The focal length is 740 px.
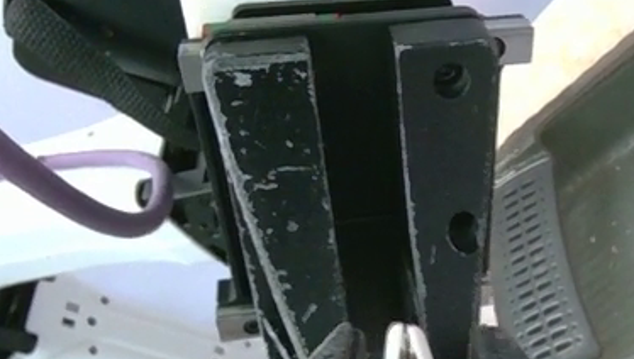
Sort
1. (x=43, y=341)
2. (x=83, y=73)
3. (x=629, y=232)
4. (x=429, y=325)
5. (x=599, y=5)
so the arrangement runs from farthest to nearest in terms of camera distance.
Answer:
(x=599, y=5) > (x=629, y=232) > (x=43, y=341) > (x=83, y=73) > (x=429, y=325)

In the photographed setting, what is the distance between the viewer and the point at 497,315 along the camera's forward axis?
50.4 centimetres

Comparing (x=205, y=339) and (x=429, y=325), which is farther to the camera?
(x=205, y=339)

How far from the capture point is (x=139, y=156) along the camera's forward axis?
31.7 cm

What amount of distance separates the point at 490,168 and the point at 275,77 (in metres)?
0.049

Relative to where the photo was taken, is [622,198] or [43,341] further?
[622,198]

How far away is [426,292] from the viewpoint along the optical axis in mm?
156

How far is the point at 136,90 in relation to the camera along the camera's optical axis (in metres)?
0.262

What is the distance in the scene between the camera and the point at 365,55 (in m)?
0.156

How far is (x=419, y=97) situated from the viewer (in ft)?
0.491

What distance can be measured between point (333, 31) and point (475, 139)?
37mm

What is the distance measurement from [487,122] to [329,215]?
0.038m

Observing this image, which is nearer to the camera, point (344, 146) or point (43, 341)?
point (344, 146)

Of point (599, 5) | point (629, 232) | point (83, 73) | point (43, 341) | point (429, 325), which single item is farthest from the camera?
point (599, 5)

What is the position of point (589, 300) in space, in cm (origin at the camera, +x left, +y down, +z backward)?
(-20.9, 9.2, -53.3)

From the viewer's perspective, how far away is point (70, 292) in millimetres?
493

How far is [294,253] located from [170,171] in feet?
0.543

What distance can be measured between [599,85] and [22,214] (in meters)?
0.392

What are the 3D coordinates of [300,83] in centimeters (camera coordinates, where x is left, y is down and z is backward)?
(0.2, -1.8, -14.7)

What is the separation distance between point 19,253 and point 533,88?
0.485 meters

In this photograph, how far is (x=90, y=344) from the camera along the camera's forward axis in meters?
0.489

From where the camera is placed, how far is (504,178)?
56.0cm

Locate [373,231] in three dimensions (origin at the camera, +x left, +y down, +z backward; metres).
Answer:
(-0.014, 0.012, -0.170)
